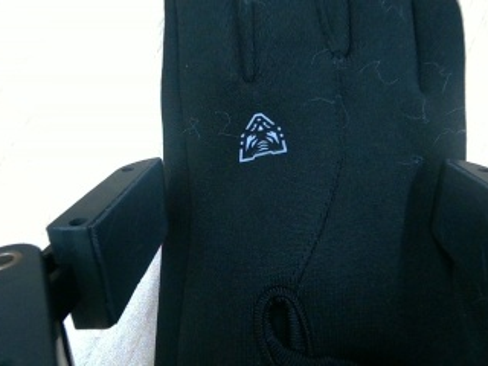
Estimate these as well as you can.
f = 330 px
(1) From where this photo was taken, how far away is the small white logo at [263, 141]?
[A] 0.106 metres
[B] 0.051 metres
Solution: A
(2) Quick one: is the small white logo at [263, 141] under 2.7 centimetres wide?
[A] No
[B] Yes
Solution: B
